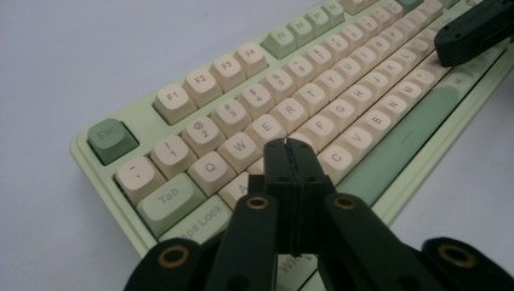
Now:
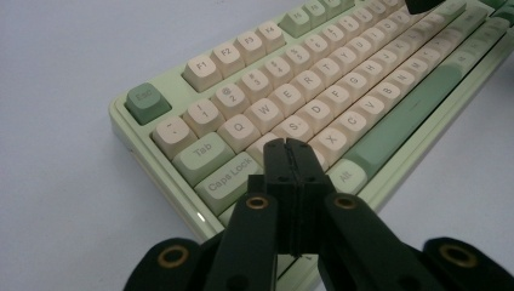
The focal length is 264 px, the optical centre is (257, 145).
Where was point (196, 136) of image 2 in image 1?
[165, 178]
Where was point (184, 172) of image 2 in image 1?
[148, 222]
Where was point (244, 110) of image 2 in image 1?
[217, 147]
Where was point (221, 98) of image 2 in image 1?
[192, 134]
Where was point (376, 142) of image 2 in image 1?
[362, 182]
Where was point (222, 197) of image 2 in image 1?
hidden
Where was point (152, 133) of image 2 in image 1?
[114, 176]
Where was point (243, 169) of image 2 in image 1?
[212, 218]
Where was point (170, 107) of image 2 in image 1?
[137, 143]
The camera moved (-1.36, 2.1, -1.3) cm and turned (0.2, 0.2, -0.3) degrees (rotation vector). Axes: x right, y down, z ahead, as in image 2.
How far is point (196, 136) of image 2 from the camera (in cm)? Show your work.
In image 1: (165, 178)
Lens distortion: small
Corrected for the turn = (165, 178) rotated by (-0.2, -0.2, 0.3) degrees = (164, 178)
Shift in y = 178 − 136 = 42 px
Pixels from centre = 178 − 145 = 33 px
Depth = (focal length × move down − pixels from centre × move ahead) / shift = (264 × 2.1 − 33 × (-1.3)) / 42 = (554.4 − (-42.9)) / 42 = 597.3 / 42 = 14.2 cm
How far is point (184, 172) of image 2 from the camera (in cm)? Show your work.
In image 1: (148, 222)
Lens distortion: small
Corrected for the turn = (148, 222) rotated by (-0.2, -0.2, 0.3) degrees = (146, 223)
Shift in y = 223 − 172 = 51 px
Pixels from centre = 223 − 145 = 78 px
Depth = (focal length × move down − pixels from centre × move ahead) / shift = (264 × 2.1 − 78 × (-1.3)) / 51 = (554.4 − (-101.4)) / 51 = 655.8 / 51 = 12.9 cm
